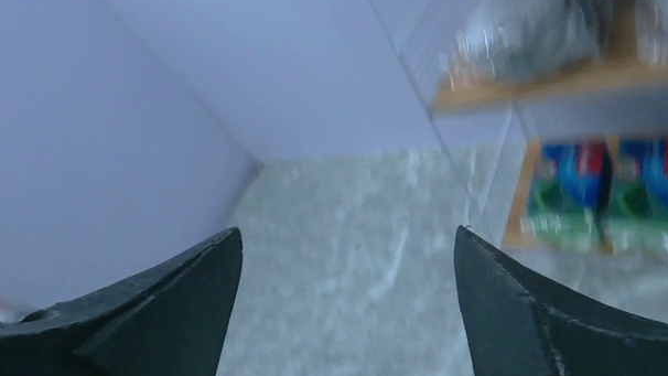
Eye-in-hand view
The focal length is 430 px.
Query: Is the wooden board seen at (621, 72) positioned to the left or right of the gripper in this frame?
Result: right
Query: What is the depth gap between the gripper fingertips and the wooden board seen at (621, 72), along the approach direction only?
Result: 182 millimeters
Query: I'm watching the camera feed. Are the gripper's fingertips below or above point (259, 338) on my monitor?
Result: above
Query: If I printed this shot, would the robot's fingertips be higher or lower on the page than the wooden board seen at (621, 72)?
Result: lower
